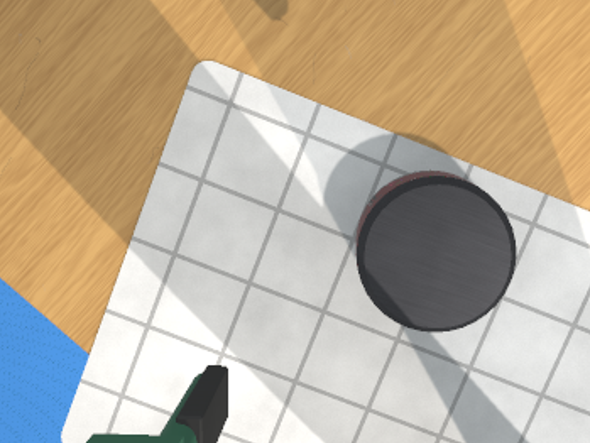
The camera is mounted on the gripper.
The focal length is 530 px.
how far is the can @ (435, 251) away from the gripper tips -> 14.6 cm.
Moving forward 30 cm along where it's aimed, does the hand stay short of point (354, 325)? Reply YES or NO. -> NO.
which way to nudge the arm for point (354, 325), left or right -> Left.
